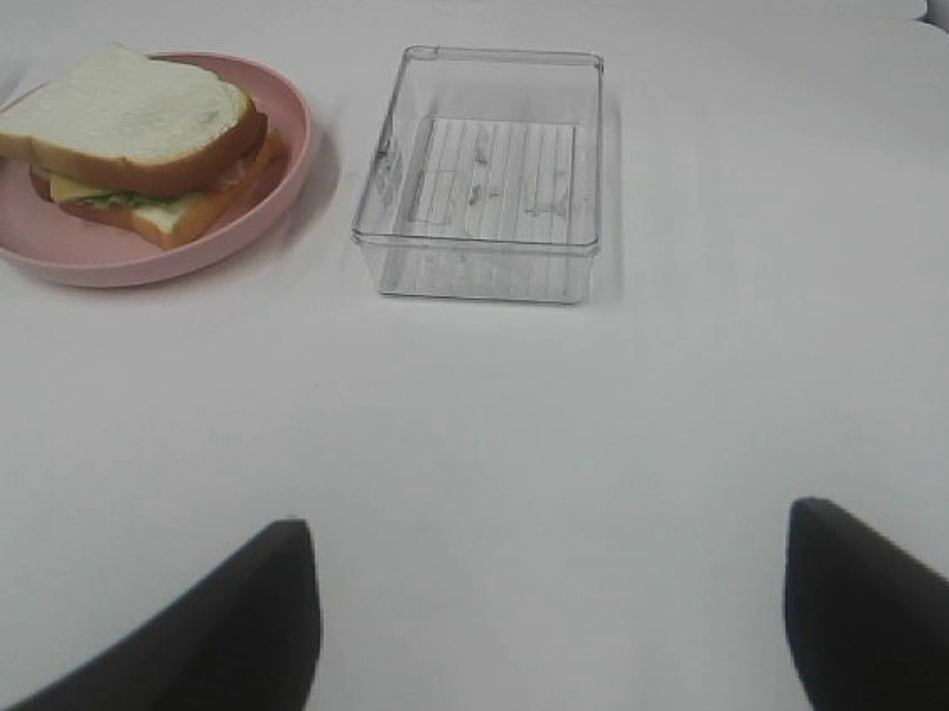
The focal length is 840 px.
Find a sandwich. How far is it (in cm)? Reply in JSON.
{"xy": [140, 144], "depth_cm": 47.9}
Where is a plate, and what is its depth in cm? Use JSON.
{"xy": [61, 248], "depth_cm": 49.4}
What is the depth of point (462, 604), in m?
0.363
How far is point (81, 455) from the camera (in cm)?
41.0
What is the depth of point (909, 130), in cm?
58.7
